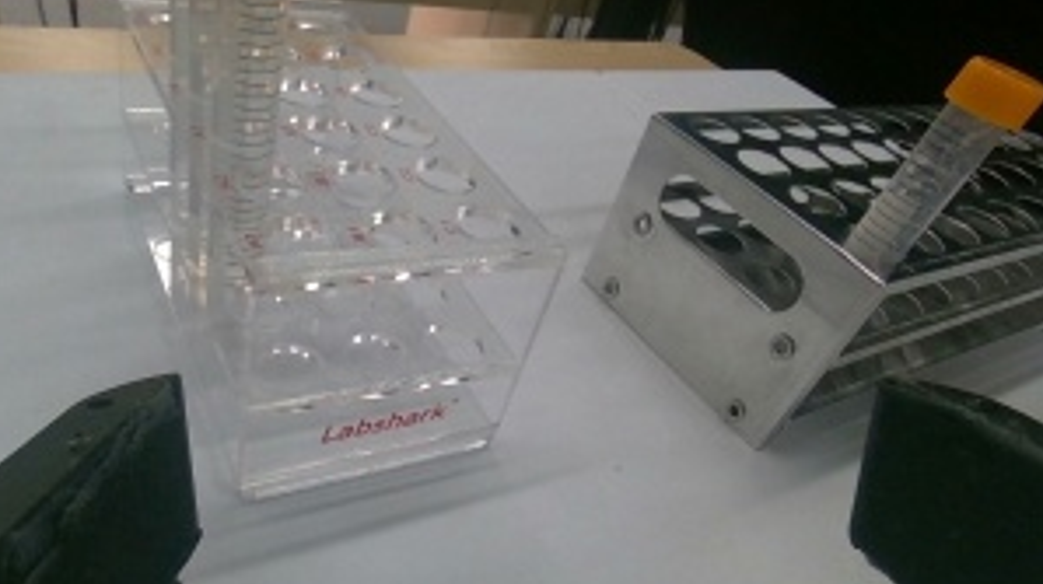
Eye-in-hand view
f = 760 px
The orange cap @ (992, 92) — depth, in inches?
Seen from the camera, the orange cap @ (992, 92) lies at a depth of 7.6 inches.
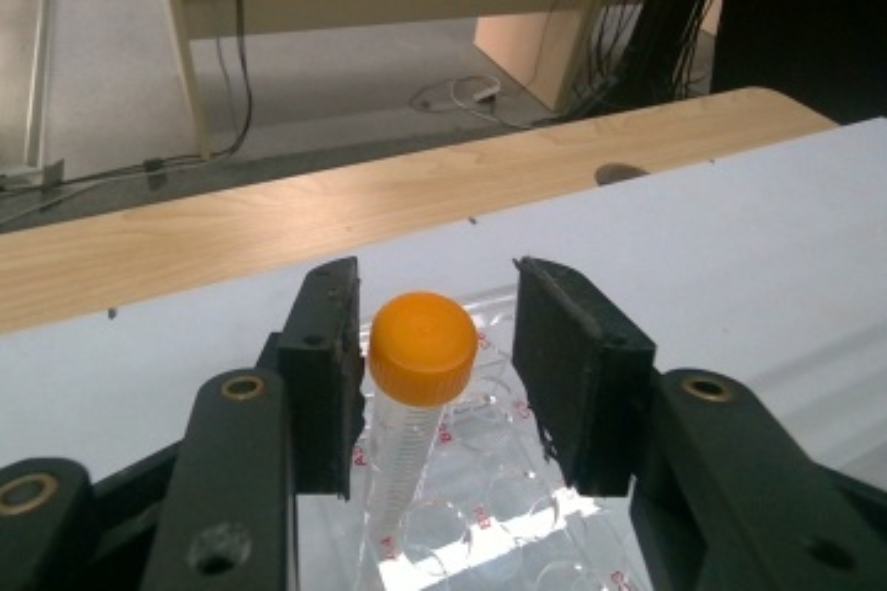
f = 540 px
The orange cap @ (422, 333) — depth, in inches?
Seen from the camera, the orange cap @ (422, 333) lies at a depth of 4.0 inches.
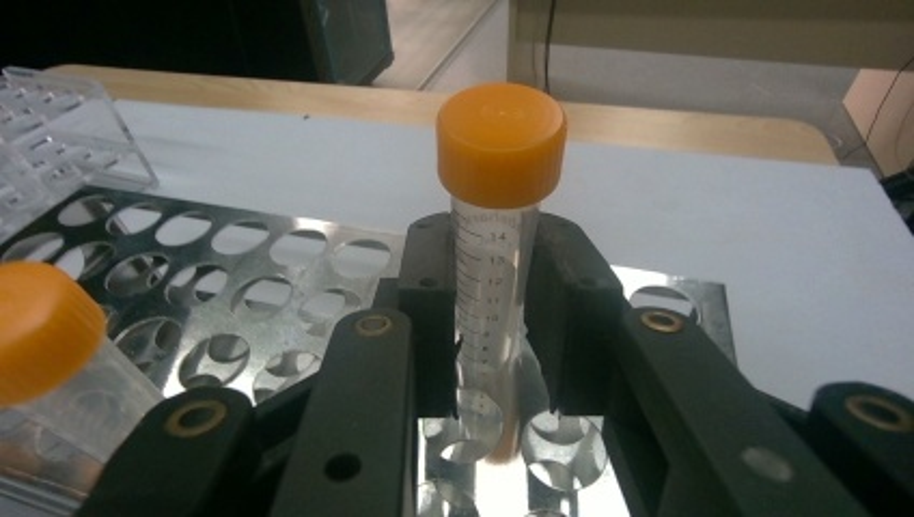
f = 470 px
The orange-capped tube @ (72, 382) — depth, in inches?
Seen from the camera, the orange-capped tube @ (72, 382) lies at a depth of 3.0 inches.
